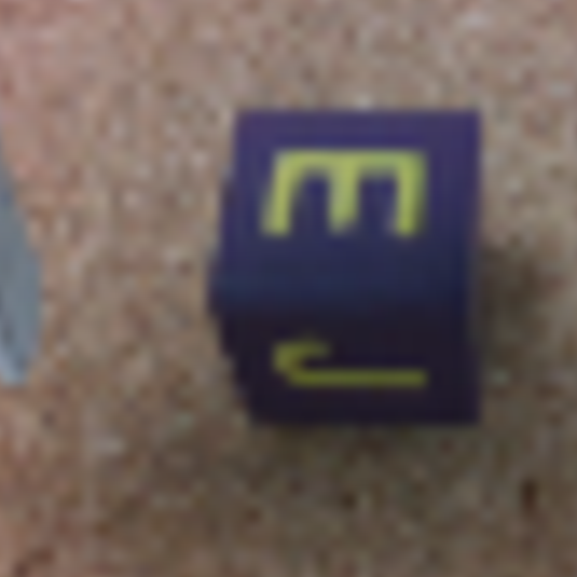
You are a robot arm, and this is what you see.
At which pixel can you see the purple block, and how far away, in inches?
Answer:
(350, 281), 7.2 in
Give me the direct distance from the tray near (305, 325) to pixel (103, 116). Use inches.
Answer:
I can't spot any tray.
